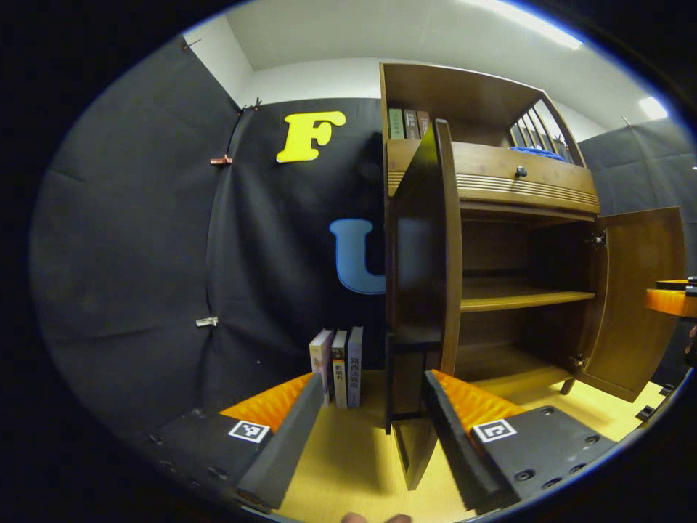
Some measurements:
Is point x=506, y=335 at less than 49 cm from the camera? No.
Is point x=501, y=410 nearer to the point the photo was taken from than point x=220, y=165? Yes.
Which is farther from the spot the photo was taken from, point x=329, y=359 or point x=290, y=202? Point x=290, y=202.
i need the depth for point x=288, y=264 About 86.8 cm.
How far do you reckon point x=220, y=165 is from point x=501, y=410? About 112.5 cm.
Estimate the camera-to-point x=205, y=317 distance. About 75.6 cm.
